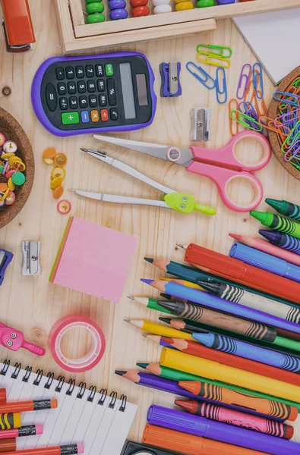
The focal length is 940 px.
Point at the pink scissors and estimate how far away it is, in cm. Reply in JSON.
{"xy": [210, 163], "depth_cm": 71.2}
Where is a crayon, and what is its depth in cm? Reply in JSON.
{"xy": [235, 418], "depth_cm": 71.1}
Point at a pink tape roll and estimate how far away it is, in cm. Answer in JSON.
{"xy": [89, 356], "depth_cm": 69.5}
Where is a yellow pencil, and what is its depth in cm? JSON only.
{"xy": [160, 330], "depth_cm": 70.3}
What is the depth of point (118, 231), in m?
0.70
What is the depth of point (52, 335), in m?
0.69
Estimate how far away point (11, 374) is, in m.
0.69
